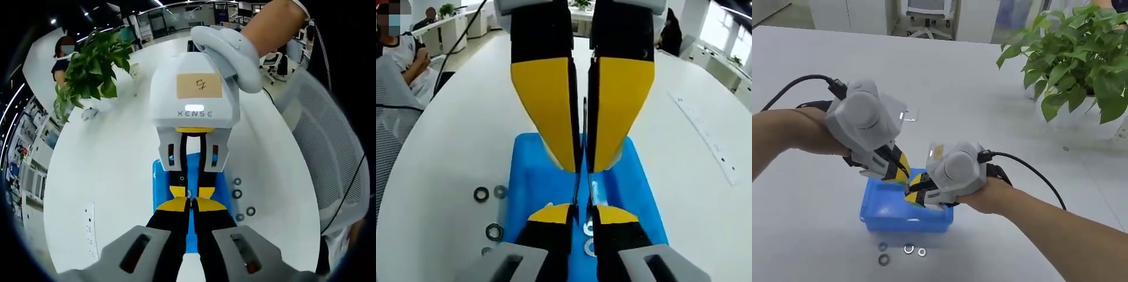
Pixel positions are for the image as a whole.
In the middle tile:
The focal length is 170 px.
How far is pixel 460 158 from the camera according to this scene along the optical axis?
0.662ft

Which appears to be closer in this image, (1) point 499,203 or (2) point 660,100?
(1) point 499,203

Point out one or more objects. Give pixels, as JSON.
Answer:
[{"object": "slim metal tweezers", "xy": [575, 191]}]

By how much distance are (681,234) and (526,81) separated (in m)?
0.222

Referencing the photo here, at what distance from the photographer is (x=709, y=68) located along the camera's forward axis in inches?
72.91

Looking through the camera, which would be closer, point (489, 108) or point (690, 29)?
point (489, 108)

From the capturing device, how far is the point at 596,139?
0.213 ft

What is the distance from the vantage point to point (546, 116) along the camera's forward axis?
6.1 cm

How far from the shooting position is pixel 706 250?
0.405ft

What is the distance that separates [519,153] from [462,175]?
9.5 cm

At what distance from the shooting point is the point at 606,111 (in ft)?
0.194

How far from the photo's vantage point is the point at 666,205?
0.175m

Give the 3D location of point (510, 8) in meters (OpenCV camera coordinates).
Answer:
(-0.023, -0.049, 0.048)

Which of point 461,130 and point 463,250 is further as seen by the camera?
point 461,130

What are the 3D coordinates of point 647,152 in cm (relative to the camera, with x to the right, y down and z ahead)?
(12.6, 1.8, 23.6)

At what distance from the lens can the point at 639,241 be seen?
0.205 feet

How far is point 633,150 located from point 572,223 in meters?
0.108

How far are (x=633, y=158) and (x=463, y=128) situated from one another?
247mm
